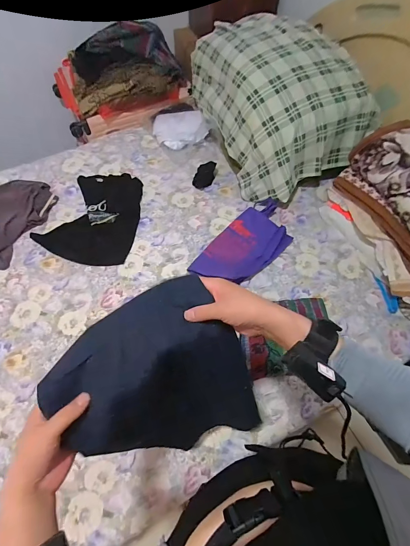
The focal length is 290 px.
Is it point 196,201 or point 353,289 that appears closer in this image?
point 353,289

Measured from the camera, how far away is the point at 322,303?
40.46 inches

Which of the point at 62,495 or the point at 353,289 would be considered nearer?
the point at 62,495

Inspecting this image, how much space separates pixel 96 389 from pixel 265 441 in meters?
0.677

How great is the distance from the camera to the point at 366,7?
1.151m

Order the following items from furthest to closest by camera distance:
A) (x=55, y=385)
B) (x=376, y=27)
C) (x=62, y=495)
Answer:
(x=376, y=27), (x=62, y=495), (x=55, y=385)

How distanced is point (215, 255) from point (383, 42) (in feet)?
3.594

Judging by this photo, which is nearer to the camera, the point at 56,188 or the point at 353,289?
the point at 353,289

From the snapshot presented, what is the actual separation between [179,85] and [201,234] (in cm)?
89.2

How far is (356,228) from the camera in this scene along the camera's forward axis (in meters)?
1.143

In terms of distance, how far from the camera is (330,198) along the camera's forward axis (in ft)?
3.971

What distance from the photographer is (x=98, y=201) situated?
1.255 metres

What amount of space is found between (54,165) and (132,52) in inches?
25.86

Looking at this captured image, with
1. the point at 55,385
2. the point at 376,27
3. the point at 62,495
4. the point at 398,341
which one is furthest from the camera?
the point at 376,27

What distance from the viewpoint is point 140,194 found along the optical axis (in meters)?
1.277

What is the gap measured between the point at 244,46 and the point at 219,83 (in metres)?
0.164

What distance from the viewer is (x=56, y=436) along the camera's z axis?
32.9 cm

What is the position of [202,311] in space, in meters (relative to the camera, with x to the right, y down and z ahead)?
(-0.003, 0.050, 0.382)

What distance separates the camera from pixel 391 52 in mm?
1155

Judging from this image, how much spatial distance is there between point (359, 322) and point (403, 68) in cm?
100.6

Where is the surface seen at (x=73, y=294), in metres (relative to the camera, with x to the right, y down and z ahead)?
(-0.471, 0.078, 1.039)

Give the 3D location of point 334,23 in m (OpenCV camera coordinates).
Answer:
(0.571, -1.099, 1.276)

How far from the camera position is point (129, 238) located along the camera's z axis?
1159 millimetres
